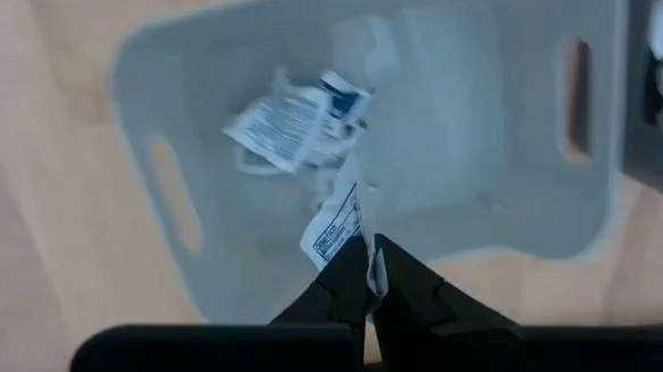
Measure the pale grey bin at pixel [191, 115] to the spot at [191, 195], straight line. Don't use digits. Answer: two inches
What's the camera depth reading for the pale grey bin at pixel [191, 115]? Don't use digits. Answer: eight inches
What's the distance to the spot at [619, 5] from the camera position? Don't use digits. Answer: seven inches
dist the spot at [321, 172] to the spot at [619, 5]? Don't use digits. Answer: seven inches
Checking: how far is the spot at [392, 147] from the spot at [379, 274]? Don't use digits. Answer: six inches
